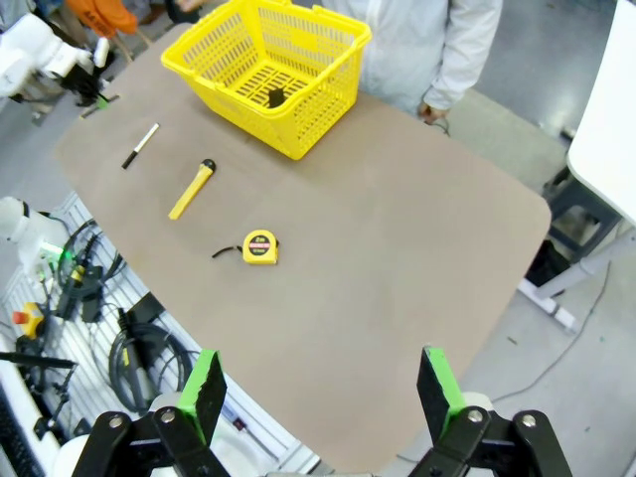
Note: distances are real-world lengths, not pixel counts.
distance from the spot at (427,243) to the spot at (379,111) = 29.9 cm
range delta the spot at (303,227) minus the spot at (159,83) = -22.1 cm
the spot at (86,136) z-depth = 84.2 cm
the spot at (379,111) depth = 70.0 cm
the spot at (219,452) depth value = 61.1 cm
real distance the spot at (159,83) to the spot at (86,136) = 25.7 cm
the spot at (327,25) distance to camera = 58.4 cm
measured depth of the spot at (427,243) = 59.0 cm
